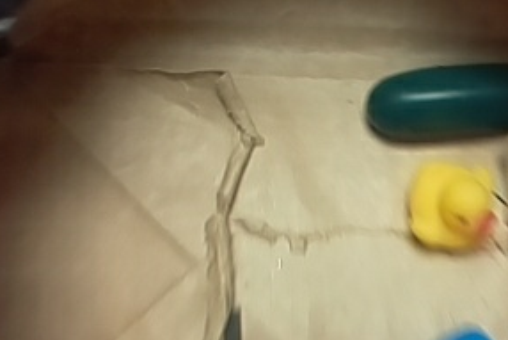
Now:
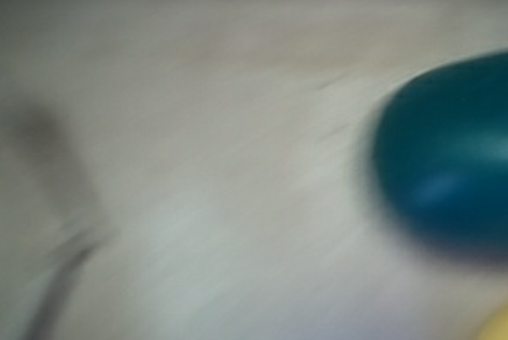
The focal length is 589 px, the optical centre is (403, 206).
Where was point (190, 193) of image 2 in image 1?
[295, 123]
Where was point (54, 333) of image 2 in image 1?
[243, 175]
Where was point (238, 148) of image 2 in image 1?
[313, 106]
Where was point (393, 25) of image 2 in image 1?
[370, 62]
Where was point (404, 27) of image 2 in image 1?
[374, 63]
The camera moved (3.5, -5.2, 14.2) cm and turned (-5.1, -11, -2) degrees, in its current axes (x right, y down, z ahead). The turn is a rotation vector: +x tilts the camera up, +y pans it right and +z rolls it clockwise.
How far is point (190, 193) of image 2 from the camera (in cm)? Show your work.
In image 1: (295, 123)
Lens distortion: small
Corrected for the turn = (295, 123) rotated by (5.1, 11, 2) degrees = (412, 69)
Parallax in x = 412 - 190 = 222 px
Pixels from centre = 412 - 403 = 9 px
Depth = (focal length * move right - pixels from centre * move ahead) / parallax = (589 * 3.5 - 9 * 14.2) / 222 = (2061.5 - 127.8) / 222 = 1933.7 / 222 = 8.7 cm
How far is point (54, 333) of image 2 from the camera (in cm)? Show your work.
In image 1: (243, 175)
Lens distortion: too large to triangulate
Estimated depth ~ 8.5 cm
